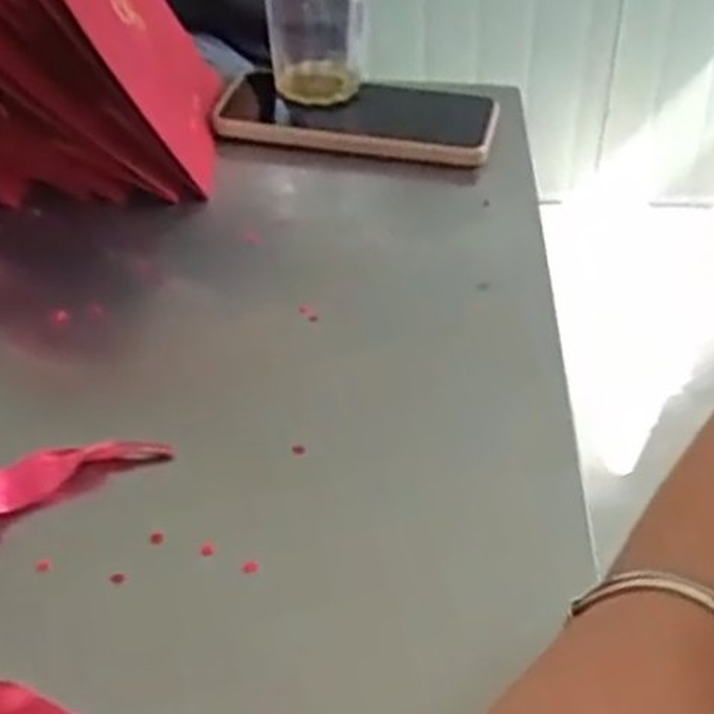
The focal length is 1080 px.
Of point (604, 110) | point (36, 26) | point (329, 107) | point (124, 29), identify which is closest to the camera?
point (36, 26)

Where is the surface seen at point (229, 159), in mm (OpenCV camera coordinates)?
(-72, -113, 619)

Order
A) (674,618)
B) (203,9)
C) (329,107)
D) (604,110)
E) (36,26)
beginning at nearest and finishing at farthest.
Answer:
(674,618)
(36,26)
(329,107)
(203,9)
(604,110)

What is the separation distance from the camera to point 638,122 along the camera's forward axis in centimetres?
208.5

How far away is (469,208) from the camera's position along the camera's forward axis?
1.933 feet

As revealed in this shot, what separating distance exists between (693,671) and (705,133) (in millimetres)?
2021

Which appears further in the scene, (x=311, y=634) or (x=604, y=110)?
(x=604, y=110)

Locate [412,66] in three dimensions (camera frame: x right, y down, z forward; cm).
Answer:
(11.3, -58.4, 215.4)

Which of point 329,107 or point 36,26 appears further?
point 329,107

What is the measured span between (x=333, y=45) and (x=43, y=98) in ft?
0.671

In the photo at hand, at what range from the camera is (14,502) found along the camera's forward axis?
15.67 inches

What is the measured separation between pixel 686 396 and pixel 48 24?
140.2 centimetres

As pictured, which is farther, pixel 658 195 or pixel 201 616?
pixel 658 195

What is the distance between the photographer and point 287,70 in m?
0.678

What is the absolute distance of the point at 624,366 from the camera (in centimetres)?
218.2

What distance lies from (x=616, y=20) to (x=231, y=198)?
1.665 meters

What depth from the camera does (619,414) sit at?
2196mm

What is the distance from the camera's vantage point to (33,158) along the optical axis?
22.25 inches

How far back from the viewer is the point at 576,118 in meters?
2.077

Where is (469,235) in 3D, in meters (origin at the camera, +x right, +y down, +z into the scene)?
(0.060, -0.065, 0.571)

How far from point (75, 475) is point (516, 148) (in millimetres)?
345

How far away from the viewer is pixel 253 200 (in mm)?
595

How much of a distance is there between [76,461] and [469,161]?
0.305 meters
